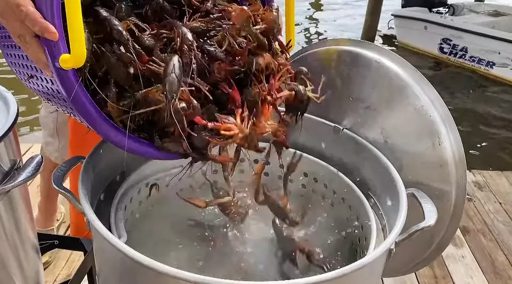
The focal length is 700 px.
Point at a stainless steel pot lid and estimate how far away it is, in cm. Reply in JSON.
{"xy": [394, 133], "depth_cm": 117.5}
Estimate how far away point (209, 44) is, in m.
1.096
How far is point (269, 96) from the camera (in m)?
1.095
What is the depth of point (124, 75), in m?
1.025
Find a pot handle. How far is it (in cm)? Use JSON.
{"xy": [62, 177], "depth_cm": 102.4}
